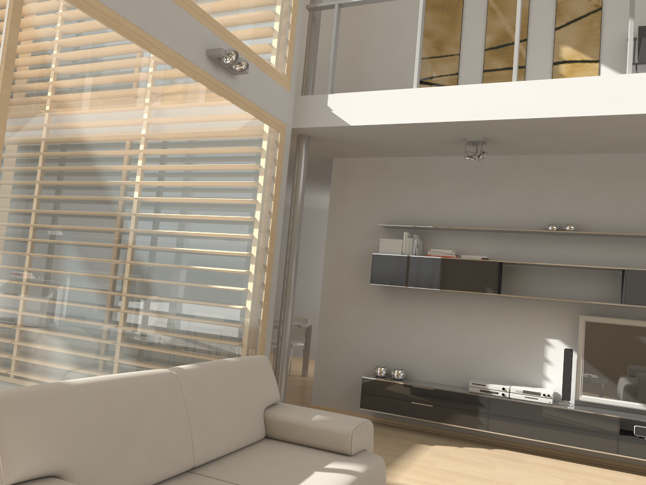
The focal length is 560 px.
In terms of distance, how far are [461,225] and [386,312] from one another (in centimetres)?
116

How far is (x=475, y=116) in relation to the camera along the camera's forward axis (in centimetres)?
445

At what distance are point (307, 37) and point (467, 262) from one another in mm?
2622

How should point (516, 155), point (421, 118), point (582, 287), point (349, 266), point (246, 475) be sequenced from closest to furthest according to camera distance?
point (246, 475), point (421, 118), point (582, 287), point (516, 155), point (349, 266)

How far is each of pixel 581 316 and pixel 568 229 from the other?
76 cm

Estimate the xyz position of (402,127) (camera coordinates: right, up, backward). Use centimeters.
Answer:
(69, 98, -481)

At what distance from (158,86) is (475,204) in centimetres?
326

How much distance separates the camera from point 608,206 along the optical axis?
4.98 m

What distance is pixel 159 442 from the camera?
7.46 ft

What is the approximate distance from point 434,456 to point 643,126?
3.03m

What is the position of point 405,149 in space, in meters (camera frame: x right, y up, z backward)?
(0.81, 0.92, -5.50)

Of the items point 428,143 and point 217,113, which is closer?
point 217,113

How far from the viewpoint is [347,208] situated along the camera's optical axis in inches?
236

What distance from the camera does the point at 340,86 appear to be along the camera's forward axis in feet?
20.4

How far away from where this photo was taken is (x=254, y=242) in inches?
182

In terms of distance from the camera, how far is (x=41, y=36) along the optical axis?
273 centimetres

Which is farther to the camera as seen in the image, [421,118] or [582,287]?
[582,287]

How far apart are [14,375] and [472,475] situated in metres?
3.15

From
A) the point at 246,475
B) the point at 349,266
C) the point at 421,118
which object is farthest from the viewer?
the point at 349,266

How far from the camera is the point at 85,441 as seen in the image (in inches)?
77.0

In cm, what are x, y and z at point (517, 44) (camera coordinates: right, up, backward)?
(154, 156, -443)

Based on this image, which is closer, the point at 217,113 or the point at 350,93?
the point at 217,113

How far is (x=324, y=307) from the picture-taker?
5.98 m
